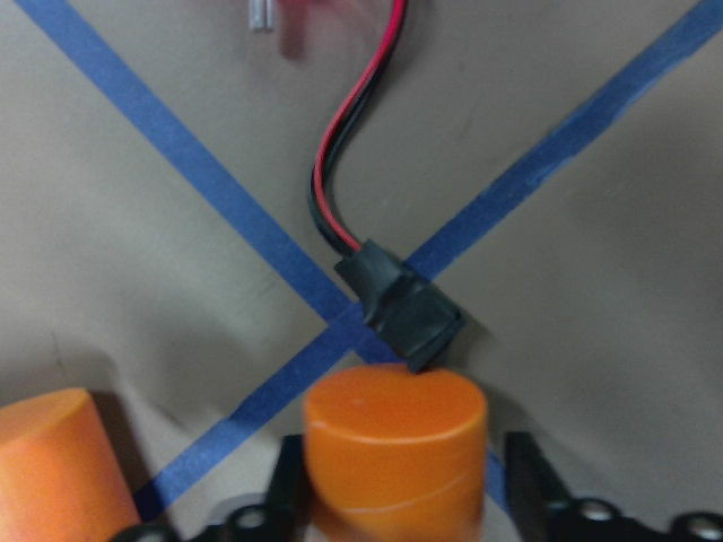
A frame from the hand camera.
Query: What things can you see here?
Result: Orange cylinders, a red and black cable, a black connector-like end, blue tape, gripper fingers, a bit of silvery metal
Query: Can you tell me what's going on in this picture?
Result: A close-up view of a beige surface with crossed blue tape, where a black-wrapped end of a red and black cable lies near an orange cylinder between two dark gripper fingers, with another orange piece at the left.
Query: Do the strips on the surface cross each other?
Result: Yes, they cross.
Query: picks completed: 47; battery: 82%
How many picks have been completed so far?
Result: 47 picks
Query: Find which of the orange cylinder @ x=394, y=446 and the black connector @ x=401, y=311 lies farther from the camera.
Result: The black connector.
